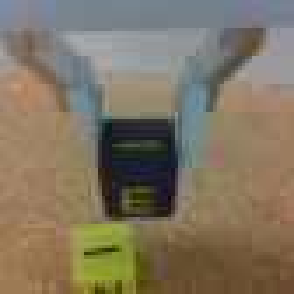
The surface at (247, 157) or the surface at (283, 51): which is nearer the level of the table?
The surface at (247, 157)
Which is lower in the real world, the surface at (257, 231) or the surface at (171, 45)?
The surface at (257, 231)
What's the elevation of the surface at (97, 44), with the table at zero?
28 millimetres
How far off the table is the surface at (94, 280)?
35 millimetres
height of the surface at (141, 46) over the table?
30 millimetres
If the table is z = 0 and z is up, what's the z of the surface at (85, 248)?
37 millimetres
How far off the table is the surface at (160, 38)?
41 millimetres
